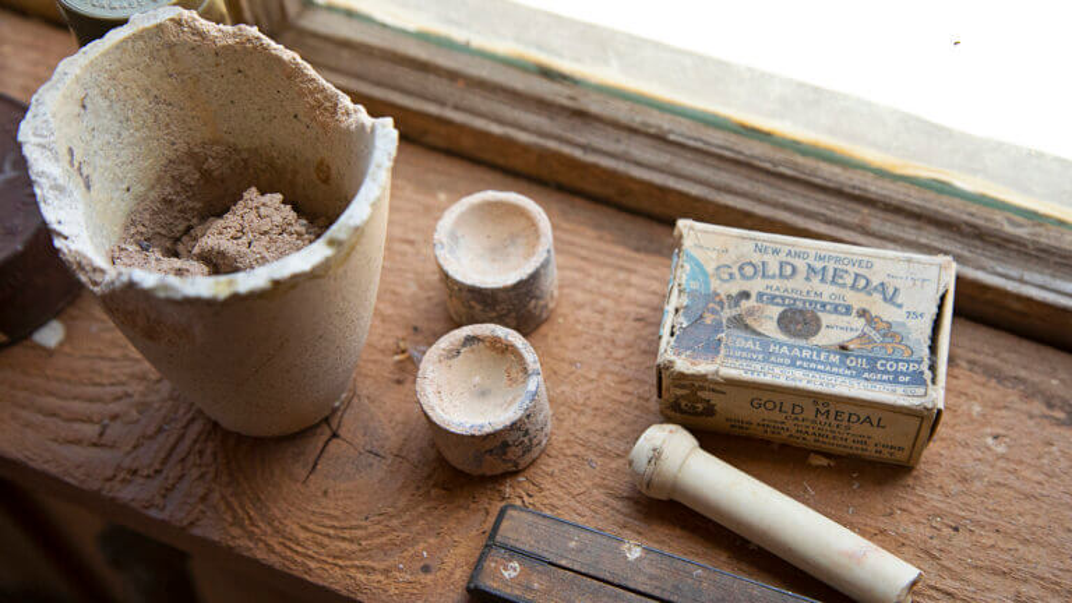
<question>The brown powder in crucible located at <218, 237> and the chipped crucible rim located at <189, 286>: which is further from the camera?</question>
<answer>The brown powder in crucible</answer>
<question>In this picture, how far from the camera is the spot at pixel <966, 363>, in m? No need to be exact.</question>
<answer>Around 0.37 m</answer>
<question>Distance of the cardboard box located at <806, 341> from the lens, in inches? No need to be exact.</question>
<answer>Around 13 in</answer>
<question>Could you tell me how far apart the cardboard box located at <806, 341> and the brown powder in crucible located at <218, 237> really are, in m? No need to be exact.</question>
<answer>Around 0.14 m</answer>
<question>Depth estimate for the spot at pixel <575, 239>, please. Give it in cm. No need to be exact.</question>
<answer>Around 40 cm</answer>
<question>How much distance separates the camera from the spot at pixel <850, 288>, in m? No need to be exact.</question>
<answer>Around 0.34 m</answer>
